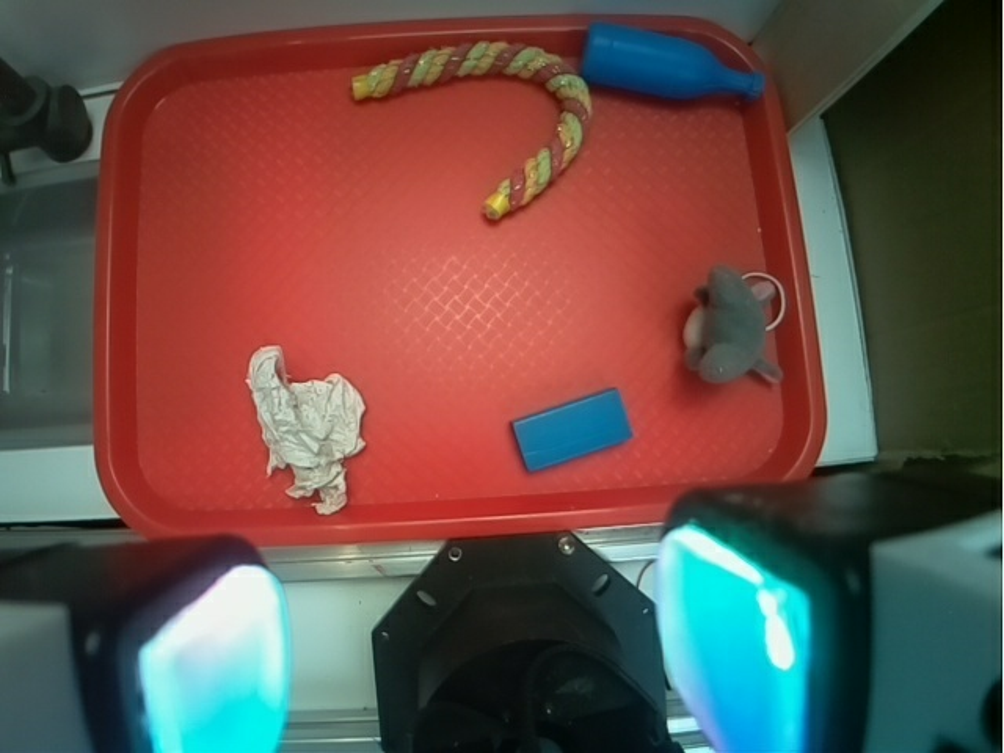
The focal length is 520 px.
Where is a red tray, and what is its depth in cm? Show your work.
Location: (127, 283)
Edge pixels: (94, 301), (805, 255)
Span in the image = √((805 - 94)² + (301 - 255)²) = 712 px
True span ≈ 40.0 cm
Depth = focal length × true span / span in the image = 520 × 40.0 / 712 = 29.2 cm
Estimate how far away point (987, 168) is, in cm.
21.4
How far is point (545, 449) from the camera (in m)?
0.276
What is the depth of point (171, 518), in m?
0.271
